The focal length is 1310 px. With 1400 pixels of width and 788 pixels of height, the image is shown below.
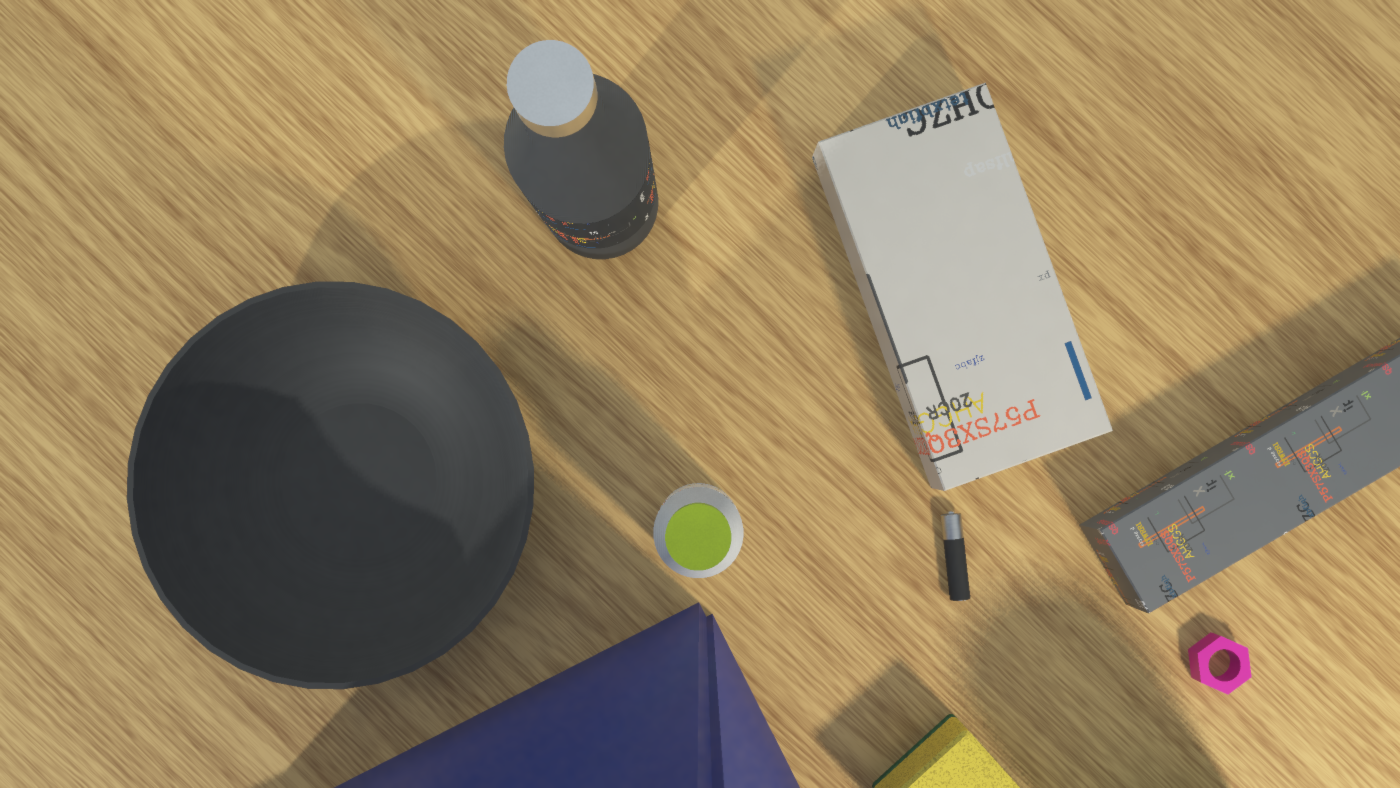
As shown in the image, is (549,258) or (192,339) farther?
(549,258)

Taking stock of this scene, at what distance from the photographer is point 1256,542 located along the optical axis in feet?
2.10

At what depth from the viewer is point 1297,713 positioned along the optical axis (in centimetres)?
67.5

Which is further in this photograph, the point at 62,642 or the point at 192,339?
the point at 62,642

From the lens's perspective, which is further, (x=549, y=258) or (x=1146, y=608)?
(x=549, y=258)

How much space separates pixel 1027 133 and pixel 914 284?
113 millimetres

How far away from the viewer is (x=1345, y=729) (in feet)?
2.21

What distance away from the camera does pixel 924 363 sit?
0.64 metres

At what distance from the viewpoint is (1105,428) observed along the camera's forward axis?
2.102 feet

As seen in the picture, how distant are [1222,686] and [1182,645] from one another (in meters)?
0.03

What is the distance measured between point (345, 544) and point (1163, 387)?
43.0 cm

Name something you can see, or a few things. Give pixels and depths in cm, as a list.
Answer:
- battery [955, 556]: 66.7 cm
- bowl [330, 485]: 67.4 cm

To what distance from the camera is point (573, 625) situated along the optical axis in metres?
0.68

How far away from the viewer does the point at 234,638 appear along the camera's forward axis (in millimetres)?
632

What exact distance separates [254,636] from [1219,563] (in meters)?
0.47

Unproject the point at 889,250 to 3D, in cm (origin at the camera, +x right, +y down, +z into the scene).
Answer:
(9.3, -7.0, 64.4)

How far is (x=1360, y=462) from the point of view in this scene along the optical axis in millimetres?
642

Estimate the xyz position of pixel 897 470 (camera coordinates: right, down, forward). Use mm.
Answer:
(102, 40, 679)
